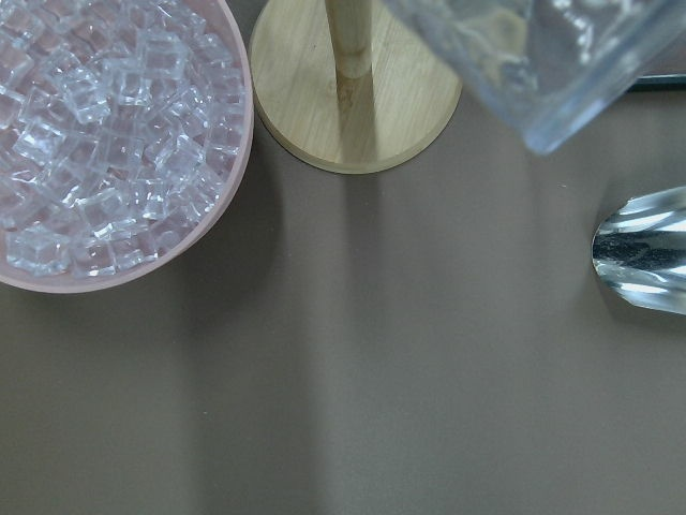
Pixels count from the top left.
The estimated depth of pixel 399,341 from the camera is 35 centimeters.
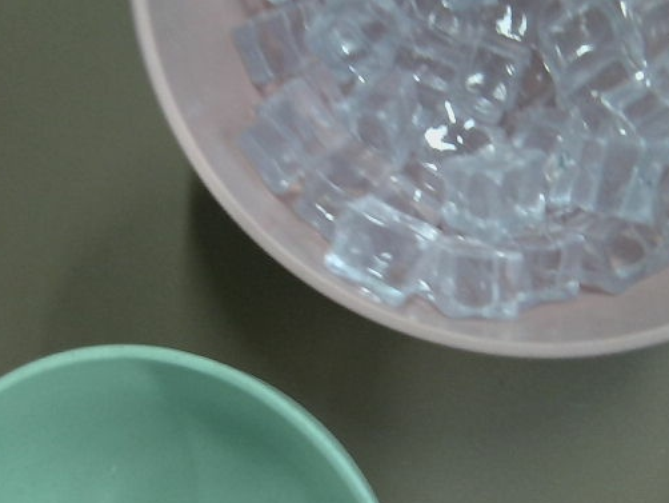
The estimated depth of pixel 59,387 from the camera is 17 centimeters.
